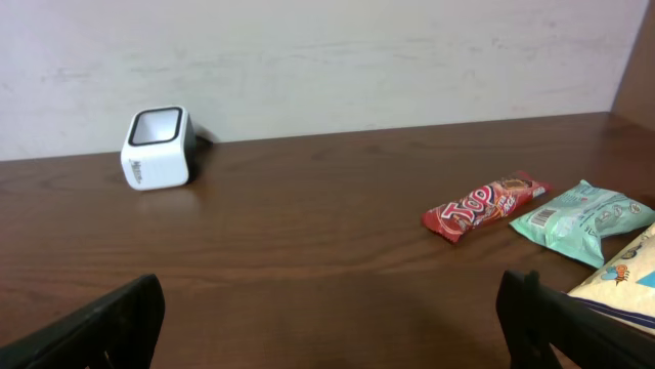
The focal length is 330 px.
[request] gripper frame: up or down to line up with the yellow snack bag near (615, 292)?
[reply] Down
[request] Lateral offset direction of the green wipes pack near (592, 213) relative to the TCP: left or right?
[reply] Right
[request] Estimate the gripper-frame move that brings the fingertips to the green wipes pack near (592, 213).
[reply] Right by 26.4 cm / down by 9.2 cm / forward by 21.4 cm
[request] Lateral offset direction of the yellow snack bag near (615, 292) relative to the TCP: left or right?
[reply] Right
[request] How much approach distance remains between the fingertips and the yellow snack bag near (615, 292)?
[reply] About 12.7 cm
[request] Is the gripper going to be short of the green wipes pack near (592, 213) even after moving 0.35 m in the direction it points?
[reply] No
